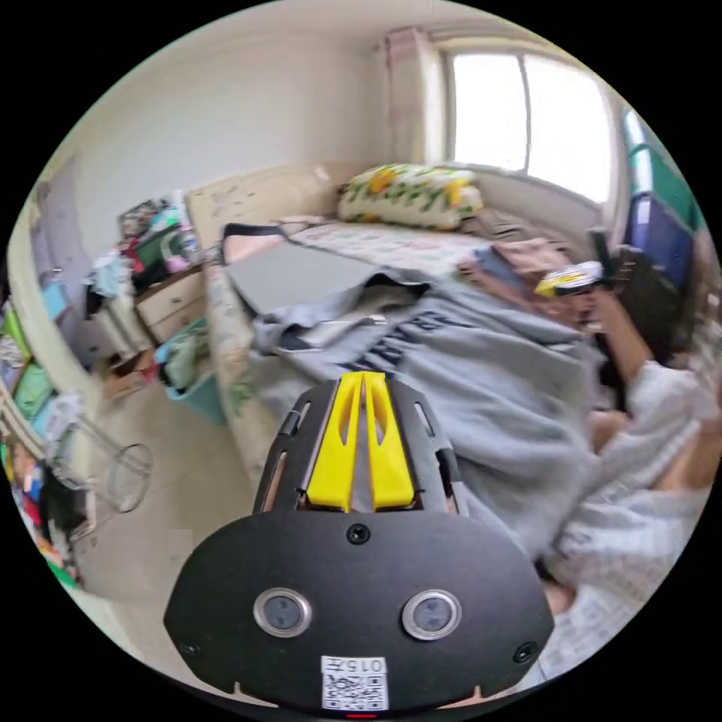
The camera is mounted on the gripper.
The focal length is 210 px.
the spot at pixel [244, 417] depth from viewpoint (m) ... 0.310
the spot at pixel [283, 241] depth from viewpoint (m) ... 1.209
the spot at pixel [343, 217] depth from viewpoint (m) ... 1.497
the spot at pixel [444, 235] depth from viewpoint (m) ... 1.106
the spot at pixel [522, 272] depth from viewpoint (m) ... 0.467
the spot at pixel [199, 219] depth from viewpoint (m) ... 1.115
